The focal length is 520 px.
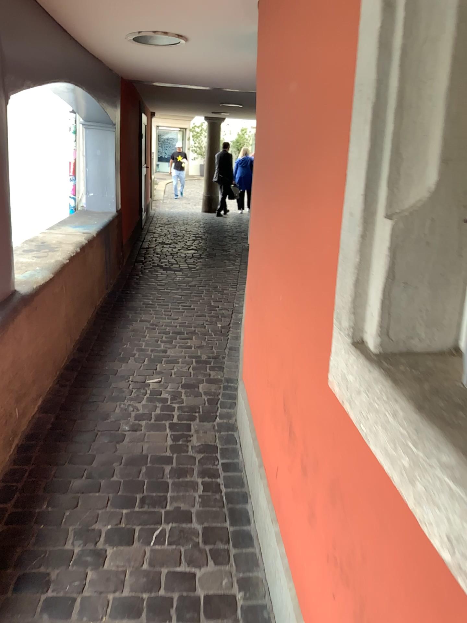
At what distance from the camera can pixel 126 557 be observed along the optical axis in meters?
1.69

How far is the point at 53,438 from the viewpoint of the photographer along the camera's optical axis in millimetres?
2316

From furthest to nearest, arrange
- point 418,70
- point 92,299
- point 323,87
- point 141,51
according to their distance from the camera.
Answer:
point 92,299 > point 141,51 > point 323,87 > point 418,70

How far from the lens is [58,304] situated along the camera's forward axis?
9.49 feet

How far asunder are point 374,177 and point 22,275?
226 centimetres

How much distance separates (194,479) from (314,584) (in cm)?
100

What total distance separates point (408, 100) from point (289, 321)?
771 millimetres

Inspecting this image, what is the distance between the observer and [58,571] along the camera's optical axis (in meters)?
1.61

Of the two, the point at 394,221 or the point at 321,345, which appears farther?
the point at 321,345

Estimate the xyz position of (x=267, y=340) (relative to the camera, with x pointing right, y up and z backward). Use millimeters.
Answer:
(125, -129, -1847)

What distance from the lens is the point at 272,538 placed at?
1.56 metres

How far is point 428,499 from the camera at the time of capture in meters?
0.70

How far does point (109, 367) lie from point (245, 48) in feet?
7.64

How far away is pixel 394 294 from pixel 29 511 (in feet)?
5.13

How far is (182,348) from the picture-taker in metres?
3.48

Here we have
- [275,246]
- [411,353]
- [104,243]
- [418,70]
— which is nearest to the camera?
[418,70]

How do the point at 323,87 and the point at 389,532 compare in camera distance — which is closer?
the point at 389,532

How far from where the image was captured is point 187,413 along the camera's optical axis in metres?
2.62

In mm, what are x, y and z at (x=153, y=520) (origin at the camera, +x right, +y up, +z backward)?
(-284, -774, -1855)

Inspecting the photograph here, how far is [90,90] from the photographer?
378 centimetres

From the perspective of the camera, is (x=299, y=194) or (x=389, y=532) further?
(x=299, y=194)

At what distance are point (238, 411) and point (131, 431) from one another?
1.73 feet

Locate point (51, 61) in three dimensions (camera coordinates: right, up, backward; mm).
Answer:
(-987, 1326, -2818)
